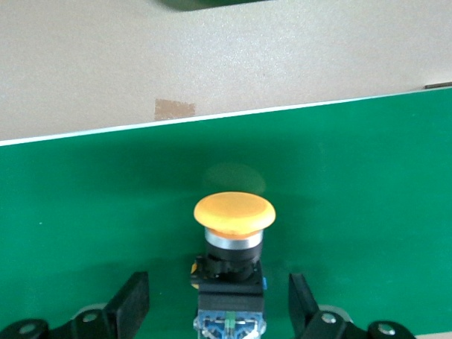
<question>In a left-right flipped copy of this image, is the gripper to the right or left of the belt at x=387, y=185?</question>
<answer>Right</answer>
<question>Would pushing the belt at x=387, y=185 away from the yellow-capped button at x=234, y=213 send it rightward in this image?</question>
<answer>Yes</answer>
